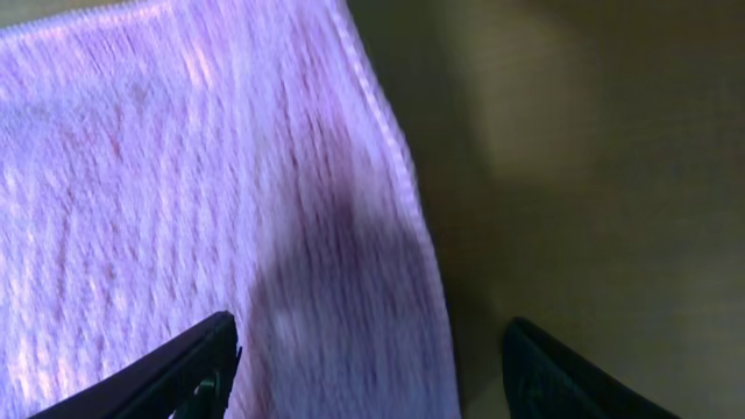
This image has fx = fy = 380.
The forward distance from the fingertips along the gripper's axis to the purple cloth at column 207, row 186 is 0.035 metres.
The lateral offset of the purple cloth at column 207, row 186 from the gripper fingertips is 0.049 metres to the left.
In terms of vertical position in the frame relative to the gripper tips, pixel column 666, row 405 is further down.
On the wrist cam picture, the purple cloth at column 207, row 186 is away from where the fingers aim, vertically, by 0.029 metres up.
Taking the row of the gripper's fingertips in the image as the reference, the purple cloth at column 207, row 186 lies above it.
